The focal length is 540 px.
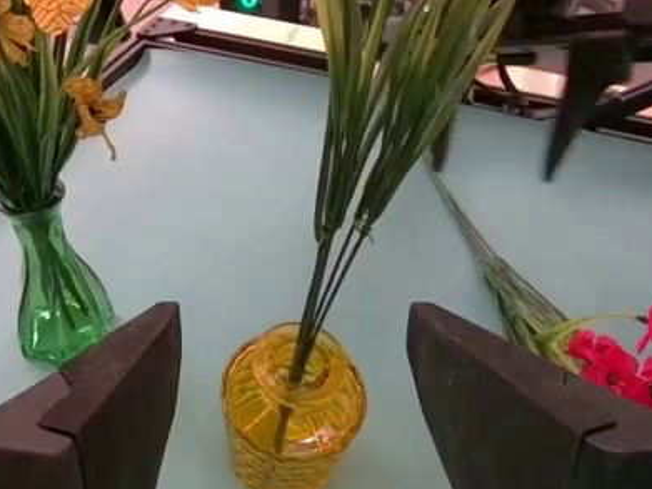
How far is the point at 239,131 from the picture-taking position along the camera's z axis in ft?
1.82

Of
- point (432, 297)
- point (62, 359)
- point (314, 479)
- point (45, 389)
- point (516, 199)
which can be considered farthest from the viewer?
point (516, 199)

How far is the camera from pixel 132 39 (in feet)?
2.12

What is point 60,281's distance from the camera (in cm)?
30.7

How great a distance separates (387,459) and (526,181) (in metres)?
0.33

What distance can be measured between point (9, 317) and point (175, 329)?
0.33m

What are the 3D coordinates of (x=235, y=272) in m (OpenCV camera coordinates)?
(-0.071, 0.022, 0.417)

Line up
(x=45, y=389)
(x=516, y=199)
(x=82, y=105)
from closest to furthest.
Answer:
(x=45, y=389) → (x=82, y=105) → (x=516, y=199)

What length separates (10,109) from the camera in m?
0.21

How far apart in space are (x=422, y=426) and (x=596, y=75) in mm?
226

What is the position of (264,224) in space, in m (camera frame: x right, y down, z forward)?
(-0.054, -0.017, 0.461)

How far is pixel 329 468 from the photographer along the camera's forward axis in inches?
10.71

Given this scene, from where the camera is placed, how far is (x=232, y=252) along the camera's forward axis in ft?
1.42

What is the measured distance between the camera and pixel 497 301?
0.44 metres

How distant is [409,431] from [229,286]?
0.16m

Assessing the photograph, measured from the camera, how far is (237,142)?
0.54m

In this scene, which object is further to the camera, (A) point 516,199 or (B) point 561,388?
(A) point 516,199

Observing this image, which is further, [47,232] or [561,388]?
[47,232]

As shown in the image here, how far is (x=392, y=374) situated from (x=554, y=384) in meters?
0.31

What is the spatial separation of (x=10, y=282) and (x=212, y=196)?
0.597 ft

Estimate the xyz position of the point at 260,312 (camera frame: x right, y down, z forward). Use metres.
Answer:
(-0.049, 0.050, 0.393)

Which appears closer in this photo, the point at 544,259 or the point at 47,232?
the point at 47,232

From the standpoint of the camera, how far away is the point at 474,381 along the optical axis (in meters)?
0.08
